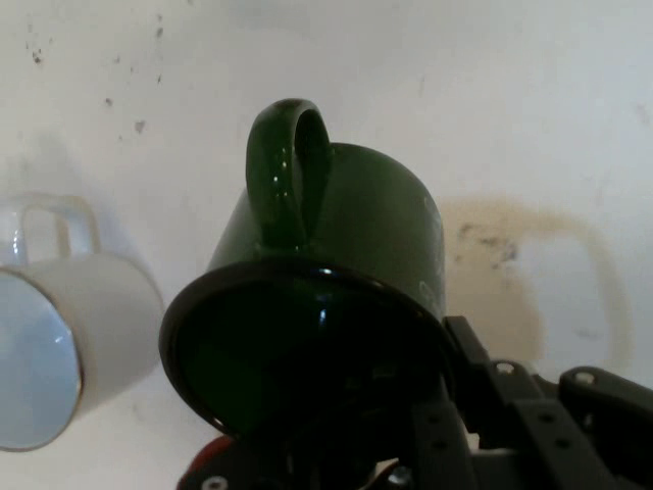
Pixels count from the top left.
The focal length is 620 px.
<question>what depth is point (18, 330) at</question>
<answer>The depth is 32.9 cm.</answer>
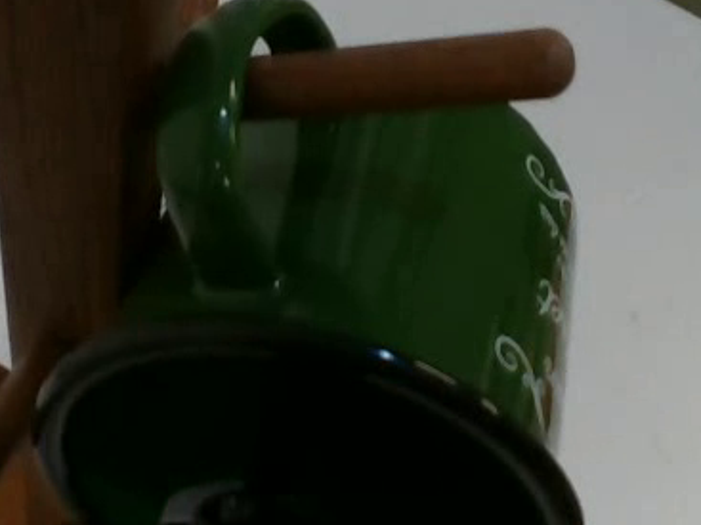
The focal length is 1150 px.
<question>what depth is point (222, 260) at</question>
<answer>The depth is 16.4 cm.</answer>
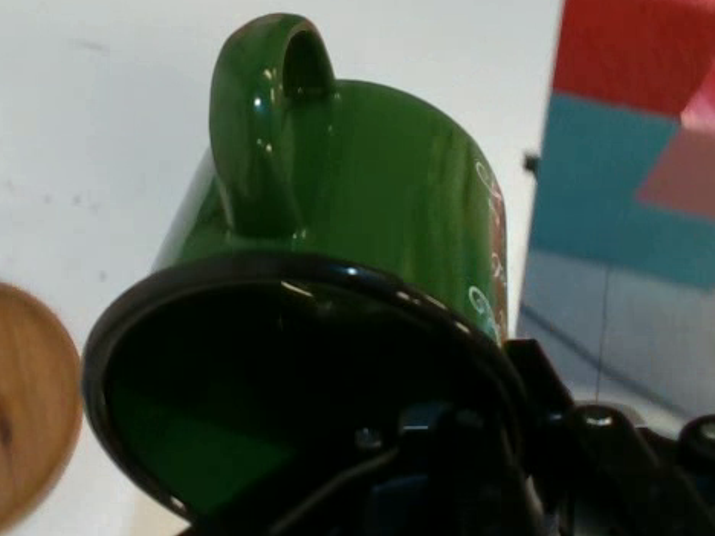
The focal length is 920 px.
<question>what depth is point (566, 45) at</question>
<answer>The depth is 90.3 cm.</answer>
